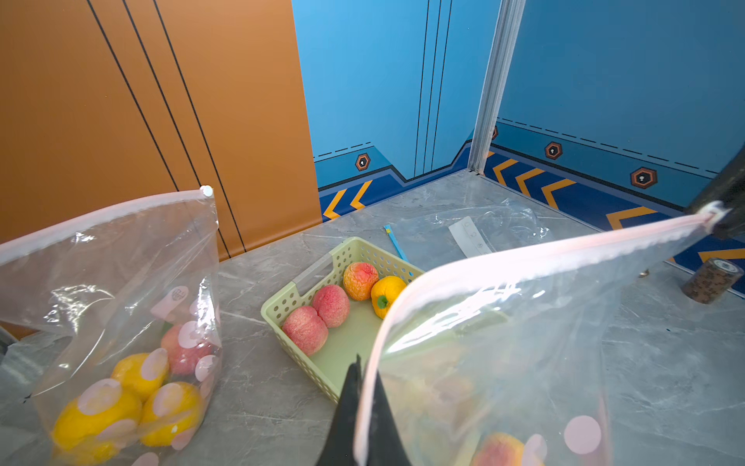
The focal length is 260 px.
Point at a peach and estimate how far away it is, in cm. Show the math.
Location: (304, 327)
Edges: (292, 312), (322, 345)
Apparent size = sqrt((322 - 292)^2 + (345 - 312)^2) = 45 px
Actual size ≈ 6.3 cm
Depth = focal length * actual size / apparent size = 260 * 6.3 / 45 = 36.4 cm
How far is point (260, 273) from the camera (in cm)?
54.1
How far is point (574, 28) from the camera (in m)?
0.611
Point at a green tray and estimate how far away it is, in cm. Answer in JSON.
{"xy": [350, 340], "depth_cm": 41.6}
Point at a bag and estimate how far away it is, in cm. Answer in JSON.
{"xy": [110, 279], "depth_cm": 25.3}
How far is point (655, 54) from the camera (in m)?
0.521
